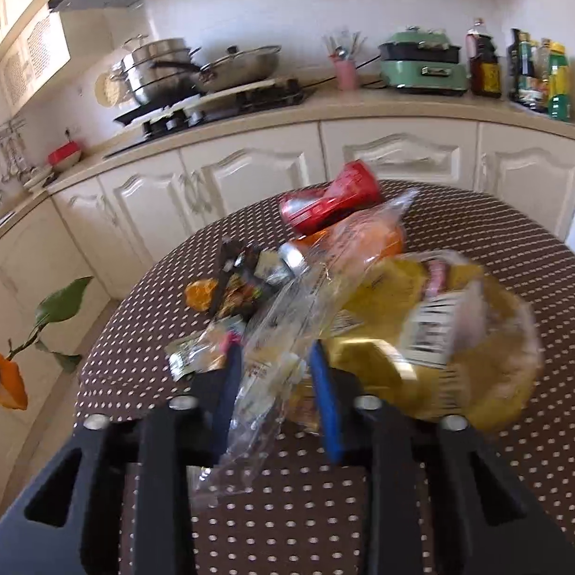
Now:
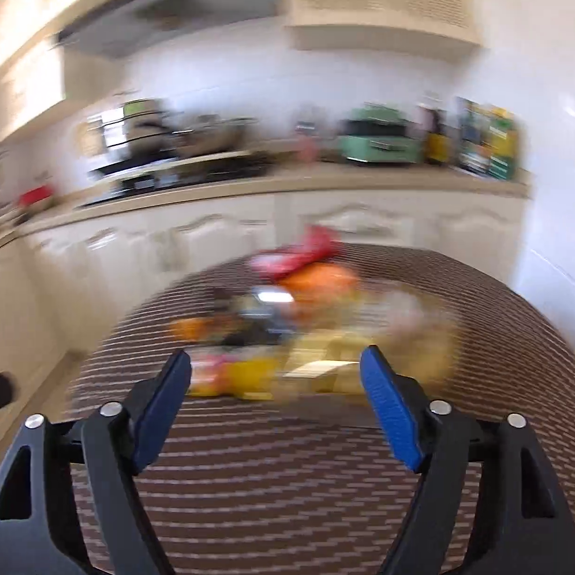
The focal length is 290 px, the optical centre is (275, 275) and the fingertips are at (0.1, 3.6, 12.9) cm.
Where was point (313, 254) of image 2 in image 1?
[348, 199]
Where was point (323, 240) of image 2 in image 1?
[359, 181]
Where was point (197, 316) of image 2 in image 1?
[213, 277]
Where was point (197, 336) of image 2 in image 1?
[210, 303]
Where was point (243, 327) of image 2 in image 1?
[261, 295]
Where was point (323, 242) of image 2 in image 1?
[359, 184]
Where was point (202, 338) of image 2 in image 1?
[216, 306]
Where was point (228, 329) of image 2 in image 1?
[244, 296]
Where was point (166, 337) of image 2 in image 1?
[180, 303]
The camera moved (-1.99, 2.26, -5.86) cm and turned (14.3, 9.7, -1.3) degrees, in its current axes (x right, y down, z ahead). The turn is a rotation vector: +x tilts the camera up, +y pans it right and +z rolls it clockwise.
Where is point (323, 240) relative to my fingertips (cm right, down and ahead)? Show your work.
Same point in image 1: (359, 181)
Lens distortion: too large to triangulate
Depth by eye ≈ 34.3 cm
Right of the camera ≈ 5.7 cm
Down from the camera ≈ -4.3 cm
Offset = (right, down, depth) − fingertips = (5.7, -4.3, 34.3) − (0.1, 3.6, 12.9) = (5.6, -7.9, 21.4) cm
Would the fingertips close on that exact spot? no
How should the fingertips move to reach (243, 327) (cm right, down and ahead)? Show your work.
Same point in image 1: (261, 295)
Lens distortion: small
Corrected for the turn = (261, 295) rotated by (-14.3, -9.7, 1.3) degrees = (207, 371)
Disparity in y = 371 − 327 = 44 px
Pixels from centre = 371 − 275 = 96 px
Depth = (focal length × move down − pixels from centre × move ahead) ÷ disparity = (290 × 2.26 − 96 × (-5.86)) ÷ 44 = (655.4 − (-562.56)) ÷ 44 = 1217.96 ÷ 44 = 27.7 cm
Right of the camera = (x − centre x) × depth ÷ focal length = (243 − 275) × 27.7 ÷ 290 = -3.1 cm
Down from the camera = (y − centre y) × depth ÷ focal length = (327 − 275) × 27.7 ÷ 290 = 5.0 cm
Offset = (right, down, depth) − fingertips = (-3.1, 5.0, 27.7) − (0.1, 3.6, 12.9) = (-3.2, 1.4, 14.8) cm
Would the fingertips close on that exact spot? no
